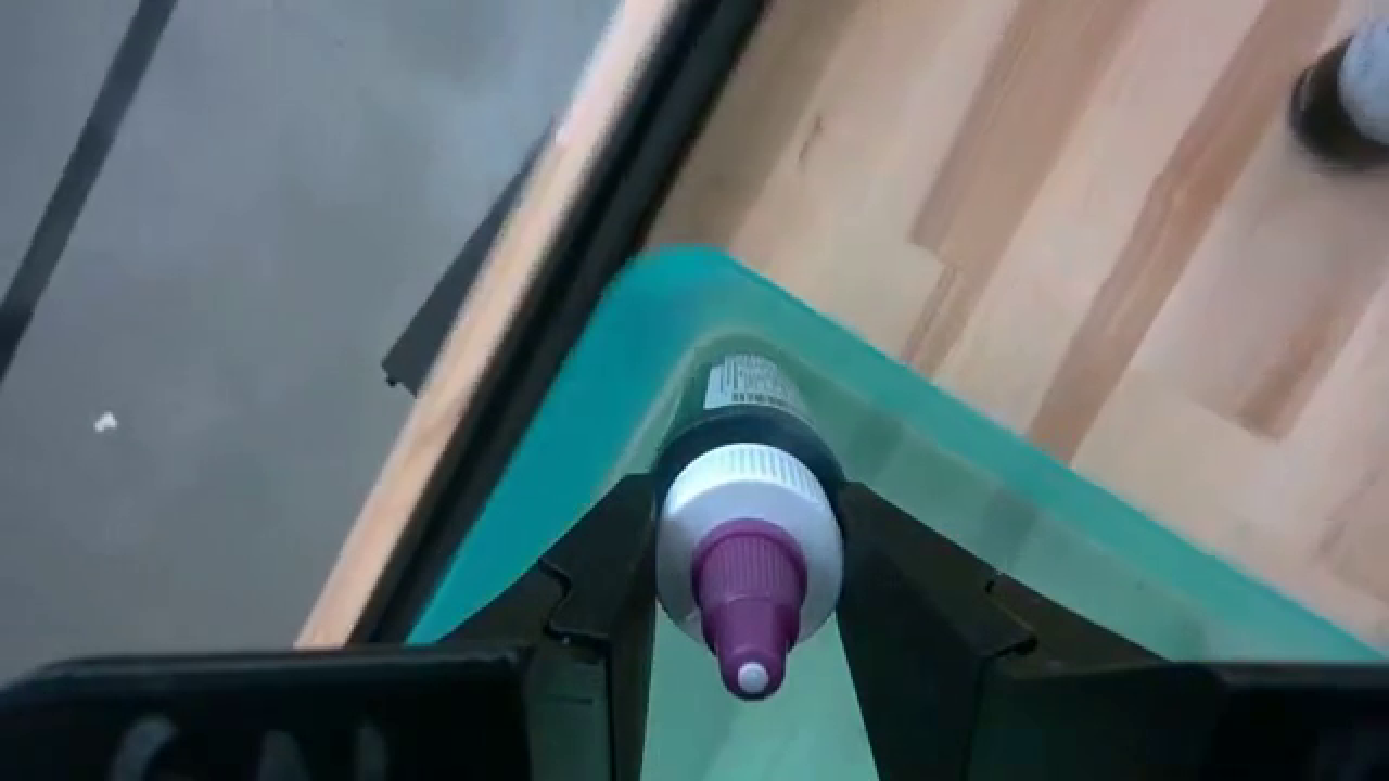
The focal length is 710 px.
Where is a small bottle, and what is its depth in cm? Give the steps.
Location: (1337, 109)
Opposite edges: (1339, 46), (1339, 165)
Size in the image = 165 − 46 = 119 px
Physical size ≈ 3.0 cm
Depth = focal length × physical size ÷ size in the image = 710 × 3.0 ÷ 119 = 17.9 cm
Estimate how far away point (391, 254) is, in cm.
115.4
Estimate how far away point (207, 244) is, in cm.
122.4
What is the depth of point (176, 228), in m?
1.236
